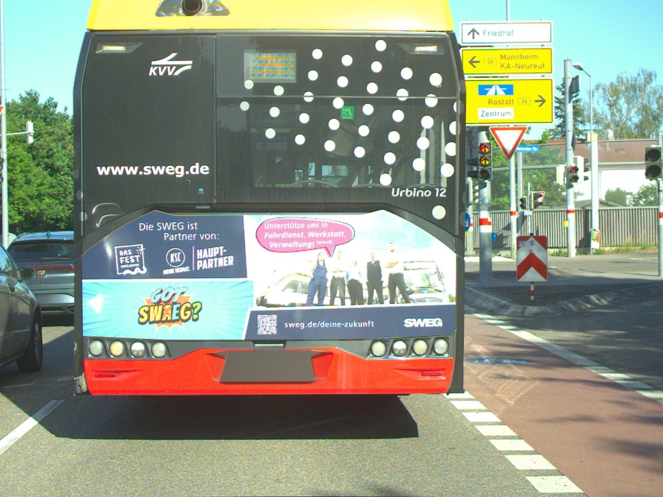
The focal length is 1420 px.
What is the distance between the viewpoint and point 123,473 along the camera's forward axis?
8.70 metres

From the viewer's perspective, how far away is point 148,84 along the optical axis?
9.00 meters

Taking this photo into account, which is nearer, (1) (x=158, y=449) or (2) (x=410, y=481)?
(2) (x=410, y=481)

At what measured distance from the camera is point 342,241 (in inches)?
356

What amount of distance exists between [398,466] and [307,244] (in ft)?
5.20

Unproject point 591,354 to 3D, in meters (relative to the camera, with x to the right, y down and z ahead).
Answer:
(3.06, 1.24, 16.77)

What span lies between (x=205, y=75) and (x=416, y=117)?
54.3 inches

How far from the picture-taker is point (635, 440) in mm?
10060

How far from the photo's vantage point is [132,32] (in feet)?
29.7

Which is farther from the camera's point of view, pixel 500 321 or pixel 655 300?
pixel 655 300

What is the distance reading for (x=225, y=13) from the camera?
30.0 feet

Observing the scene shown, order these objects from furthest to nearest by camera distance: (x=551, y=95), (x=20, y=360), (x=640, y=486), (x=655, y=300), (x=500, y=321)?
(x=551, y=95)
(x=655, y=300)
(x=500, y=321)
(x=20, y=360)
(x=640, y=486)

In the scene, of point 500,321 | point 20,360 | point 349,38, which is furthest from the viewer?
point 500,321

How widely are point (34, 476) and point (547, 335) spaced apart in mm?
11763

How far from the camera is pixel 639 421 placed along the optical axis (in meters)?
11.1

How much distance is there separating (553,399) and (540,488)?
165 inches

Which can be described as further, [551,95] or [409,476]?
[551,95]

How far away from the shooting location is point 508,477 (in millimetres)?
8561

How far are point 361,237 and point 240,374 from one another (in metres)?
1.18

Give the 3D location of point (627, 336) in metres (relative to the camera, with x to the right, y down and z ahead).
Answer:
(3.94, 1.17, 19.03)

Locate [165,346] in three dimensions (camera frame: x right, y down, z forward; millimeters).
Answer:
(-1063, 627, 9079)

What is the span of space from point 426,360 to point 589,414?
287 cm

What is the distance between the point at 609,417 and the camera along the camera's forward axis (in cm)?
1130
